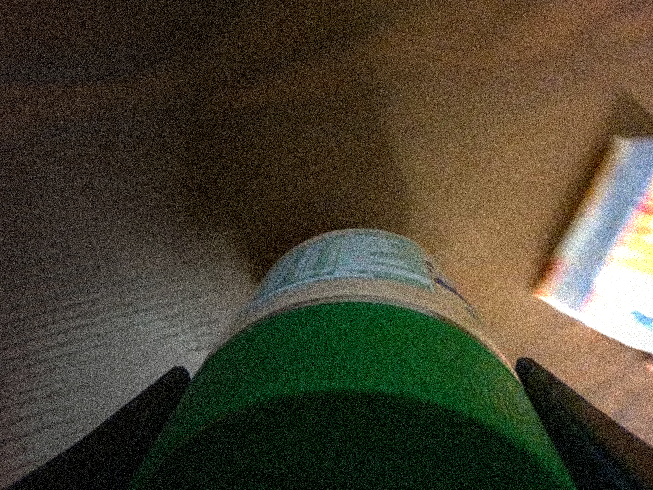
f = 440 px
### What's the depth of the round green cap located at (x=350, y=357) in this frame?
2.5 inches or so.

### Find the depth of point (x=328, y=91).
Close to 5.9 inches.

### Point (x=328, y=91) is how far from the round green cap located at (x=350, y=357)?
I get 4.4 inches.

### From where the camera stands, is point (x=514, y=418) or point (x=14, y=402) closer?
Point (x=514, y=418) is closer to the camera.

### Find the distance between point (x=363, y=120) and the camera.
Around 6.1 inches.

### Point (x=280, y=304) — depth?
3.2 inches from the camera.

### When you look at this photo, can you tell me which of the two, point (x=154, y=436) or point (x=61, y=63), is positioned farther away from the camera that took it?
Point (x=61, y=63), I'd say.

